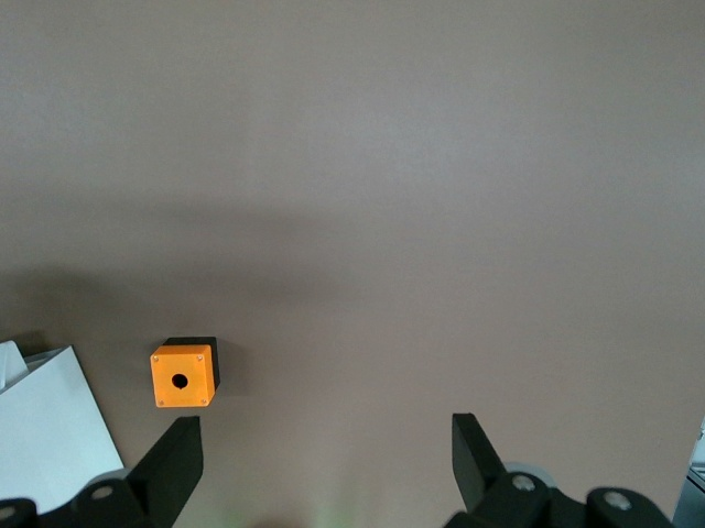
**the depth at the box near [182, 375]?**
588 mm

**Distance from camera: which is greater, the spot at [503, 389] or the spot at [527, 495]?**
the spot at [503, 389]

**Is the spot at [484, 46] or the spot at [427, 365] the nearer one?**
the spot at [484, 46]

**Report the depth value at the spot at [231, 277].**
610 mm

